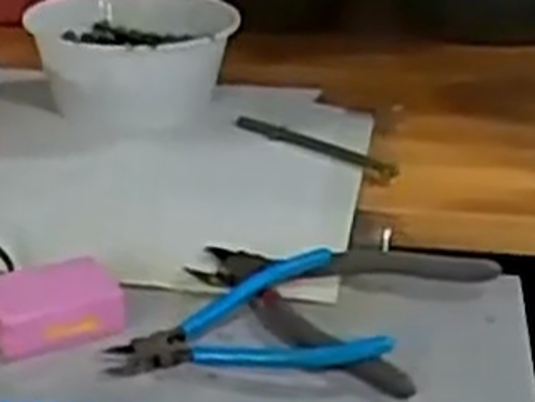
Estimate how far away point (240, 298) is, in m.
0.663
